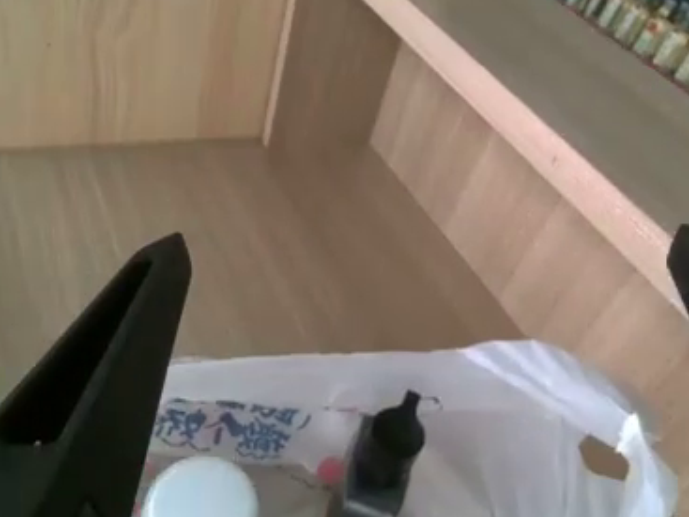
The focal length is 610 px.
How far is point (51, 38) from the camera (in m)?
0.55
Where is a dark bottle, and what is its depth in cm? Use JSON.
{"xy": [370, 493], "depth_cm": 33.7}
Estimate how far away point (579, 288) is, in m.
0.53
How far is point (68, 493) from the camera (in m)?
0.07
